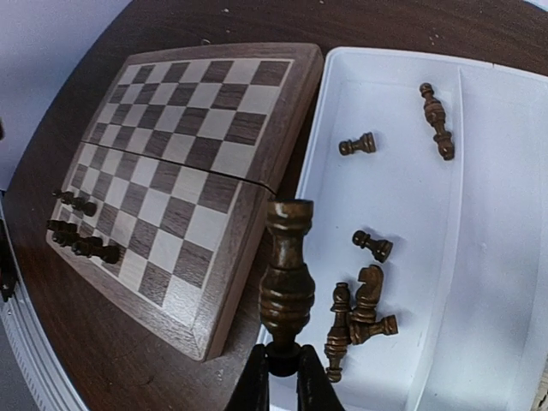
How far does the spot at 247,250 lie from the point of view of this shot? 21.0 cm
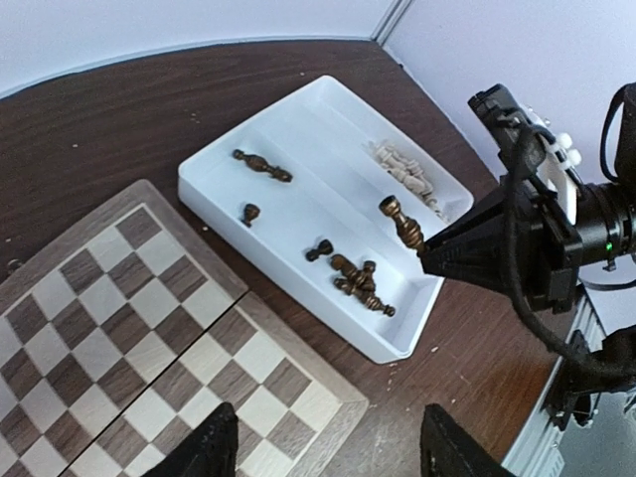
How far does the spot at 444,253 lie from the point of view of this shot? 22.1 cm
